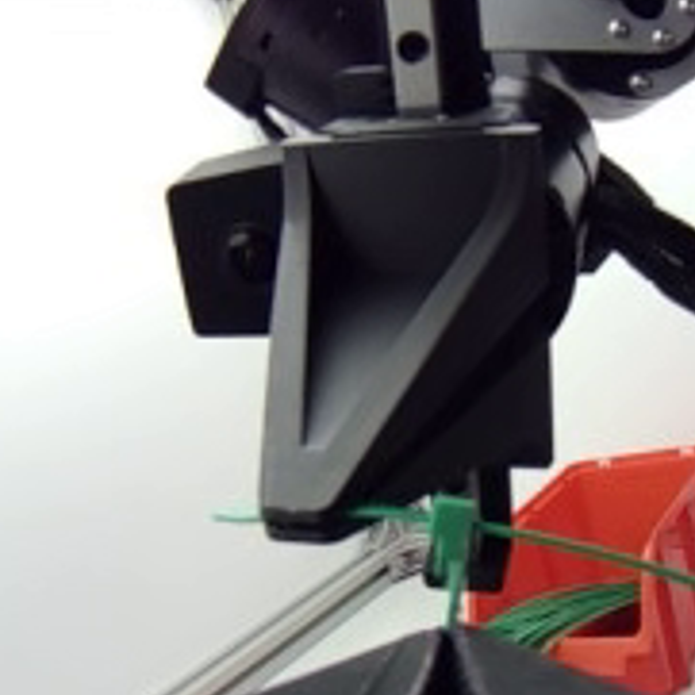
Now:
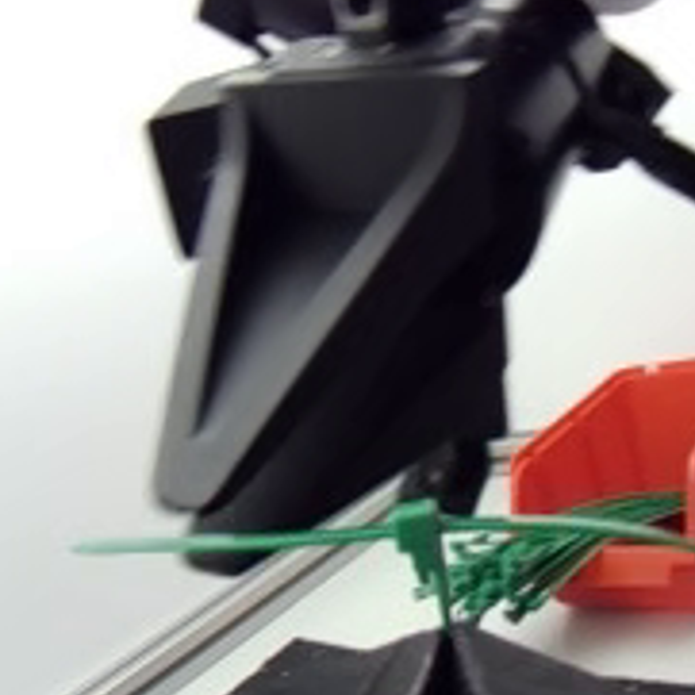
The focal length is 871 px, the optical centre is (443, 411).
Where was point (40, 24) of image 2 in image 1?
[9, 113]
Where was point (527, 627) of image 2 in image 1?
out of view
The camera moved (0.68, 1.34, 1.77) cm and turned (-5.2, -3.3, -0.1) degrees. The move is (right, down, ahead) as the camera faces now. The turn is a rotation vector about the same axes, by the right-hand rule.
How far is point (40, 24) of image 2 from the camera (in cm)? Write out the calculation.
Same point in image 1: (9, 113)
Lens distortion: too large to triangulate
Depth by eye ~ 67.8 cm
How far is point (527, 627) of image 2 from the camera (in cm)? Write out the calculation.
Same point in image 1: out of view, so can't triangulate
Depth by eye ~ 62.9 cm
